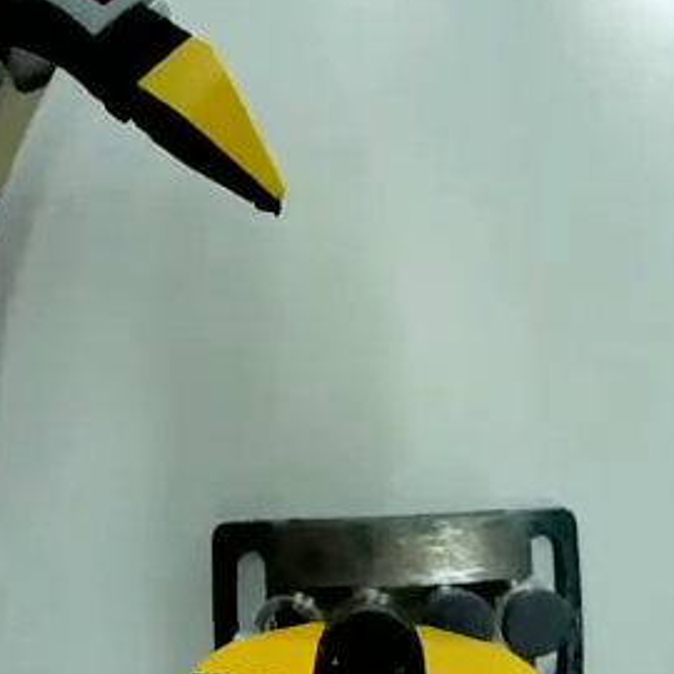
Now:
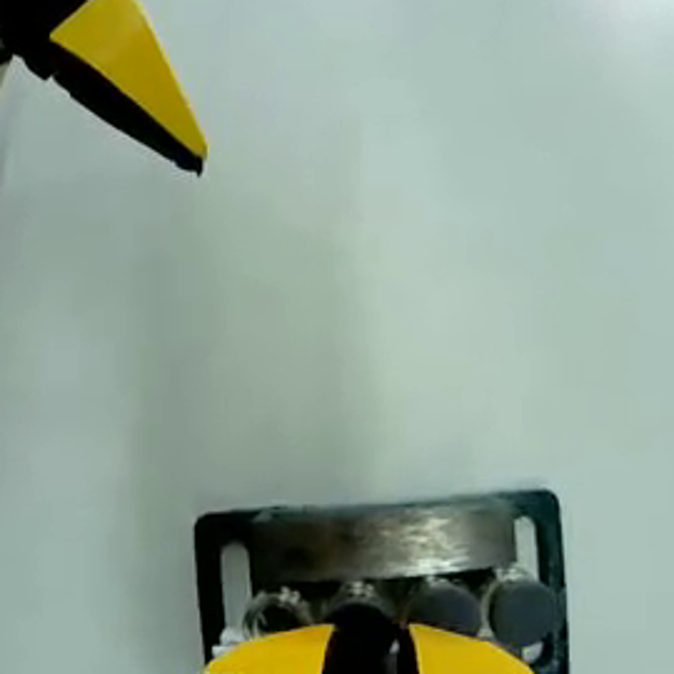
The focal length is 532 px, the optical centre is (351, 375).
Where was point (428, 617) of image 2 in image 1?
[438, 621]
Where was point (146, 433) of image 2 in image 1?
[170, 442]
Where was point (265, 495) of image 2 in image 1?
[284, 507]
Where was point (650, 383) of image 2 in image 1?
[667, 405]
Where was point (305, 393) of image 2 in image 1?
[328, 408]
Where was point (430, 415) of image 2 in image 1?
[449, 433]
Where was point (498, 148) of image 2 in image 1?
[519, 178]
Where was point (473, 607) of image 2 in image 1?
[485, 614]
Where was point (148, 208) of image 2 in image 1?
[181, 228]
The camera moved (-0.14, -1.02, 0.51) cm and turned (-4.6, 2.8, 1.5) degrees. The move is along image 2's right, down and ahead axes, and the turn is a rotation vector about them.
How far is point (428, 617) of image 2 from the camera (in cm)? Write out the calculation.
Match in image 1: (438, 621)
Lens distortion: too large to triangulate
Depth ~ 12.3 cm
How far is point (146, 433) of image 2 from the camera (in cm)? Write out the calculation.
Match in image 1: (170, 442)
Lens distortion: too large to triangulate
Depth ~ 20.3 cm
